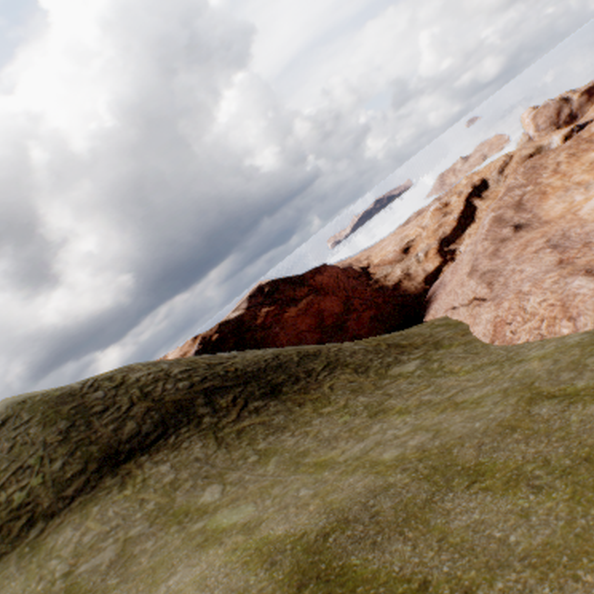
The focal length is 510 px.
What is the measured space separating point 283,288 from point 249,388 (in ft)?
60.6

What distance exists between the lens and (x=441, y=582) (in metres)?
6.69

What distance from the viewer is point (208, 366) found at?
81.0 ft

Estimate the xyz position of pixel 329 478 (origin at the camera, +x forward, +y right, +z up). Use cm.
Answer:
(1221, 82, -427)

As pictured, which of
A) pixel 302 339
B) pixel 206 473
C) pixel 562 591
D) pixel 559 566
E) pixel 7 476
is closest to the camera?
pixel 562 591

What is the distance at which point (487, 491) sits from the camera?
835cm

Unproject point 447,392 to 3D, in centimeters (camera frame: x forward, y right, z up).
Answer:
(1542, 465, -290)

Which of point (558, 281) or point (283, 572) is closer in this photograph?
point (283, 572)

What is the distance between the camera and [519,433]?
980cm

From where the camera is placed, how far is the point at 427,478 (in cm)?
959

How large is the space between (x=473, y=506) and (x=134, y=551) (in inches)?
385

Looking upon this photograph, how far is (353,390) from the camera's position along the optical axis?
19814mm

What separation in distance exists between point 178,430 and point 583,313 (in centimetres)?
1469

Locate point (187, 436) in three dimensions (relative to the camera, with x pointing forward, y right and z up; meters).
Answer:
(19.10, -3.88, -5.05)

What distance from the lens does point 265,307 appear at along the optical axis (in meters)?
37.7

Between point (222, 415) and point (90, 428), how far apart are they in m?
5.39

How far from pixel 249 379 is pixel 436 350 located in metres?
8.08

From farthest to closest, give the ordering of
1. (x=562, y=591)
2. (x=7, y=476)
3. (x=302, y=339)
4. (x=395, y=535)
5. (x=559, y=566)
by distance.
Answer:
(x=302, y=339) → (x=7, y=476) → (x=395, y=535) → (x=559, y=566) → (x=562, y=591)

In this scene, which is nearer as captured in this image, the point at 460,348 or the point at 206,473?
the point at 206,473

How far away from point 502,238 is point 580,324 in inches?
650

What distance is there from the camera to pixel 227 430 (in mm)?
18843

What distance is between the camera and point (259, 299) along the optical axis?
38123mm
